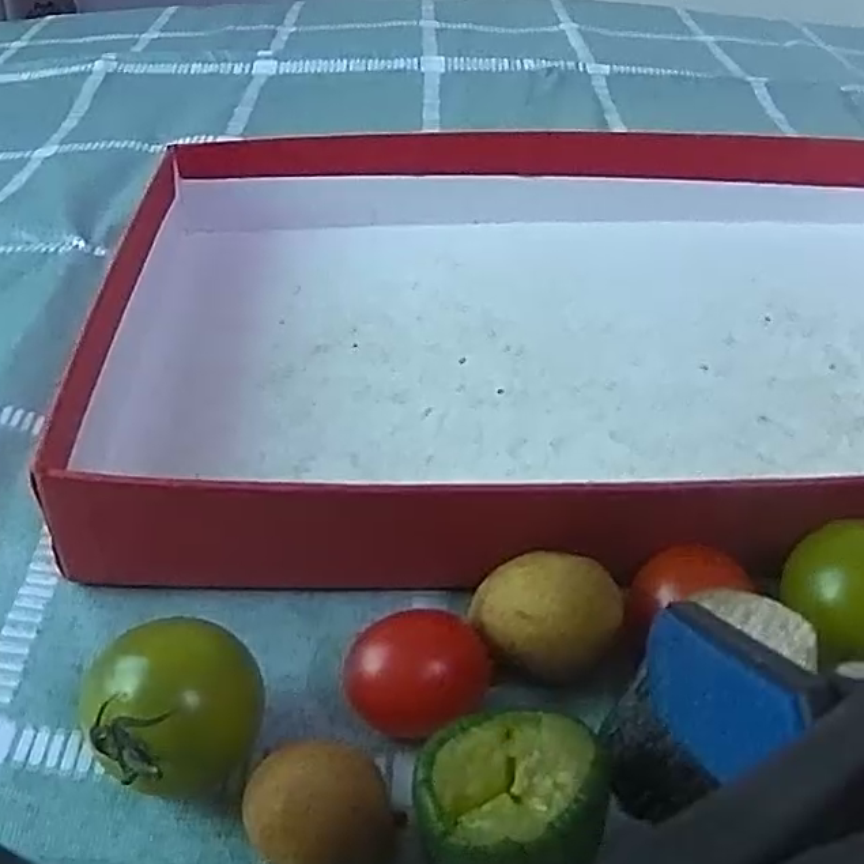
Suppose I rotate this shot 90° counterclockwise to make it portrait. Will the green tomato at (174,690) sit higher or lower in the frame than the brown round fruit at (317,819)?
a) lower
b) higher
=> a
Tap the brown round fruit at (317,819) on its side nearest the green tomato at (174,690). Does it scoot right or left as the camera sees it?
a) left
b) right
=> b
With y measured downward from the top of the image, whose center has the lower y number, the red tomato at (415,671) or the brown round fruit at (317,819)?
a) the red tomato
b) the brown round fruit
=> a
